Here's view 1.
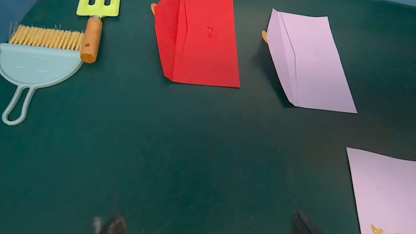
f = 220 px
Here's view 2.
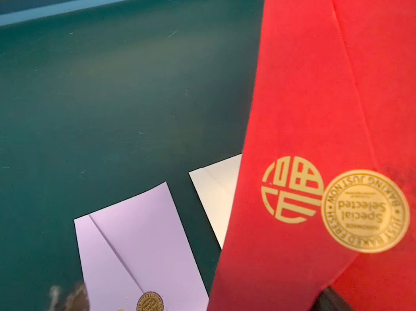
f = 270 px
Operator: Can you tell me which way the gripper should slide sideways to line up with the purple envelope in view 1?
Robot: Right.
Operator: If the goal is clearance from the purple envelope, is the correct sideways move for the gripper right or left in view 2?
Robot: Right.
